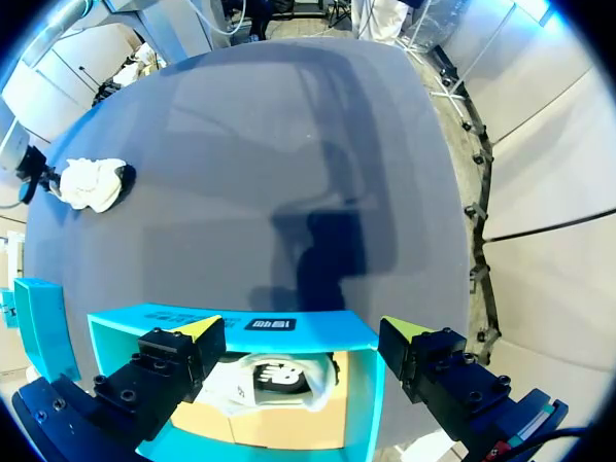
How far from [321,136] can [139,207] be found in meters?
0.371

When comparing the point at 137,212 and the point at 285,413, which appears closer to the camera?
the point at 285,413

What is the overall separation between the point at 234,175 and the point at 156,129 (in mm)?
257

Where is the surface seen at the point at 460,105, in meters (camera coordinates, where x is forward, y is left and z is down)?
(1.308, -1.333, -1.103)

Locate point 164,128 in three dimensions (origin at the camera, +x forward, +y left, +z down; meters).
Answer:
(0.360, 0.310, -0.228)

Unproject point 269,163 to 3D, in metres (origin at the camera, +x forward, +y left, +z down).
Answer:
(0.343, 0.063, -0.112)

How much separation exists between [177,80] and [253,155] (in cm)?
36.1

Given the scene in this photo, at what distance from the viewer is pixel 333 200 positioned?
33.4cm

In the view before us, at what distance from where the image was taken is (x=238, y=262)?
12.46 inches

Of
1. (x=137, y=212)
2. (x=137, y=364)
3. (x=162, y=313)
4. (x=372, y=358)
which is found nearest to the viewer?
(x=137, y=364)

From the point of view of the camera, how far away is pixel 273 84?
0.374m

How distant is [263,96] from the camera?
0.369 m

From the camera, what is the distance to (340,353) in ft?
0.956

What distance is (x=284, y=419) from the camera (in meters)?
0.266

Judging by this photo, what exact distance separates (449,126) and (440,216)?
4.776ft

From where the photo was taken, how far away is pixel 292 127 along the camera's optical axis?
35.5cm

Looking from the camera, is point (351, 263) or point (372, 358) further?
point (351, 263)

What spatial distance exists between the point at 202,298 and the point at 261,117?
1.093ft

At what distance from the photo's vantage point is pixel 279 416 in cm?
26.7

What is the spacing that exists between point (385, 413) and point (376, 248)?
1.015ft

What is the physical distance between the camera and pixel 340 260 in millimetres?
319

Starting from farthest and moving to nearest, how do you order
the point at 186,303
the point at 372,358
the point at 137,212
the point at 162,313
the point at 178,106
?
the point at 178,106 → the point at 137,212 → the point at 186,303 → the point at 162,313 → the point at 372,358
